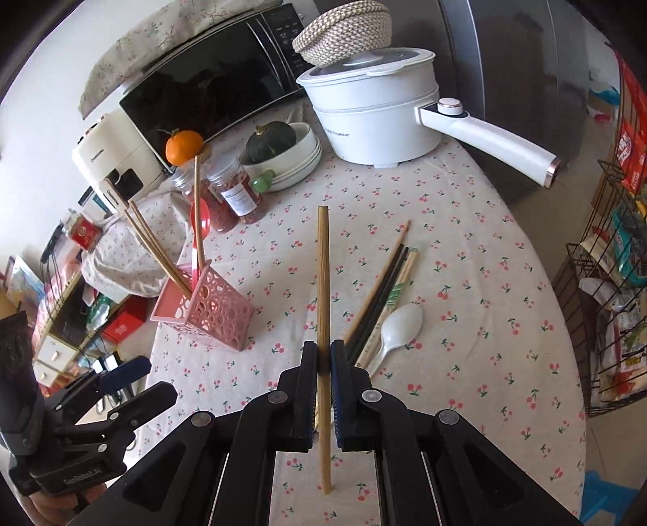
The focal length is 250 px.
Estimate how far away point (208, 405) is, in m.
0.27
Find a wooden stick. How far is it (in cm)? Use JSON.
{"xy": [322, 221], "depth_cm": 15.9}
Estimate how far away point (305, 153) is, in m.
0.39
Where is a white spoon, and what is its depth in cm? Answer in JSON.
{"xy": [403, 324], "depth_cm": 23.0}
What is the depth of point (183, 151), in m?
0.38
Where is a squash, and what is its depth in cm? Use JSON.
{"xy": [275, 137], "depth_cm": 38.1}
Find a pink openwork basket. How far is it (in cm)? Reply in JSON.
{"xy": [216, 311], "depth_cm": 25.9}
